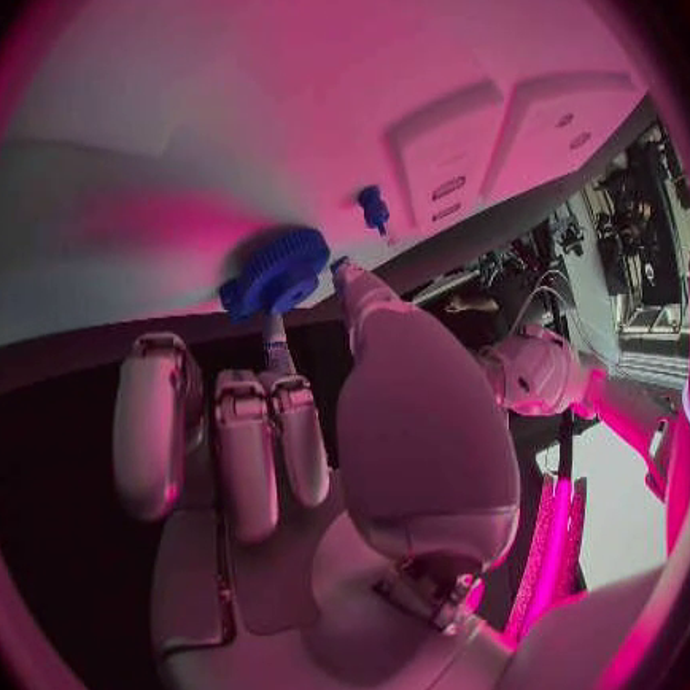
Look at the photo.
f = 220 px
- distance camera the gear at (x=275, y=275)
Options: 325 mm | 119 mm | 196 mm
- 119 mm
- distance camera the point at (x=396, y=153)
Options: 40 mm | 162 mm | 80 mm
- 80 mm
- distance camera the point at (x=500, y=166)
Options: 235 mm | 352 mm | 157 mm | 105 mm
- 105 mm
